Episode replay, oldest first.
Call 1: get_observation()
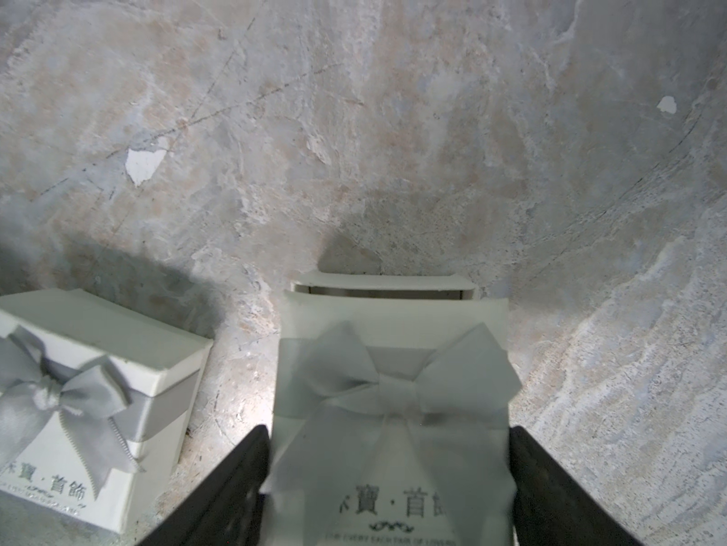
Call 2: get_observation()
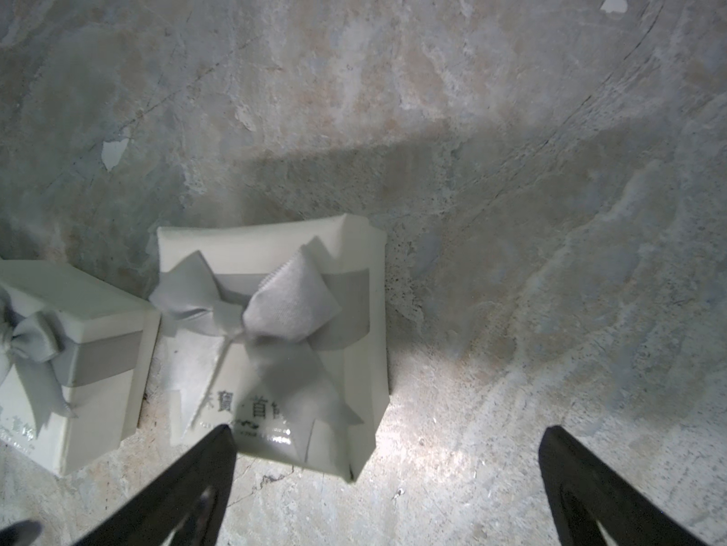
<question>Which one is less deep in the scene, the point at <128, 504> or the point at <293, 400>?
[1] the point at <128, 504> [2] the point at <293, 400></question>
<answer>1</answer>
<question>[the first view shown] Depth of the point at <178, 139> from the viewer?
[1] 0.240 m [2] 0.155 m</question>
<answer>2</answer>
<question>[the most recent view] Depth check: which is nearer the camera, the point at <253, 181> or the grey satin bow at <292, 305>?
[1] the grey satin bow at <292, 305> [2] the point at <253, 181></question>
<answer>1</answer>
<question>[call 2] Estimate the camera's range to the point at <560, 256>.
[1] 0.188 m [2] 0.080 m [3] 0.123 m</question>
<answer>3</answer>
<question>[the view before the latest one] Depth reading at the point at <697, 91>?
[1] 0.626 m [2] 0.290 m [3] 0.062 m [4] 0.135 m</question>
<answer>4</answer>
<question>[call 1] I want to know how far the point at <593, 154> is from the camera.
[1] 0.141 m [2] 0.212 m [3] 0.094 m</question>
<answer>1</answer>
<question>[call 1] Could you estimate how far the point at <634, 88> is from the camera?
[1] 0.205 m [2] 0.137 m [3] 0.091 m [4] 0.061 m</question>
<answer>2</answer>
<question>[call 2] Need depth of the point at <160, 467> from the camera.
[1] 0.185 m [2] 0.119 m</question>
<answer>1</answer>
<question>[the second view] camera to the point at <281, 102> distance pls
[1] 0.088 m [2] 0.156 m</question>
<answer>2</answer>
